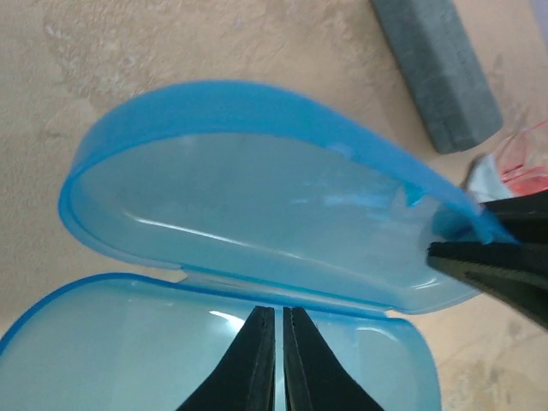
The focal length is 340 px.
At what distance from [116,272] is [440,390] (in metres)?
0.25

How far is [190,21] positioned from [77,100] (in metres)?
0.08

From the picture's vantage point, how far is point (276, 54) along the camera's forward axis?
229mm

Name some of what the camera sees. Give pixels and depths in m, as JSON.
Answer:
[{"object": "grey-blue rectangular case", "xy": [437, 68], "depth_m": 0.272}, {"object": "red-orange sunglasses", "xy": [529, 182], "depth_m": 0.381}]

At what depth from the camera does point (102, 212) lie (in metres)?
0.15

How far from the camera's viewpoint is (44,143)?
0.15m

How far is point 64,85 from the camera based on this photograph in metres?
0.16

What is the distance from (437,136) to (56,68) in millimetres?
282

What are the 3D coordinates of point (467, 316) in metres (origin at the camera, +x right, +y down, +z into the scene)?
(0.165, 0.094, 0.284)

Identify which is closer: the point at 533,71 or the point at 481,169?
the point at 481,169

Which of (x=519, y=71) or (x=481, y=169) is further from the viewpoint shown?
(x=519, y=71)

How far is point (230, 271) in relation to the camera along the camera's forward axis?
170 millimetres

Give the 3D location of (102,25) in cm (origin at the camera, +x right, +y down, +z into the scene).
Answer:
(-9.1, -9.5, 17.4)

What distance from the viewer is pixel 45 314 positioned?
0.14 m

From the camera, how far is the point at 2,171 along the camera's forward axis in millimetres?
142

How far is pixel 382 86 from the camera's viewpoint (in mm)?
280

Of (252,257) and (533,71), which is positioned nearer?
(252,257)

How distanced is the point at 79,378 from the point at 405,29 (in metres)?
0.32
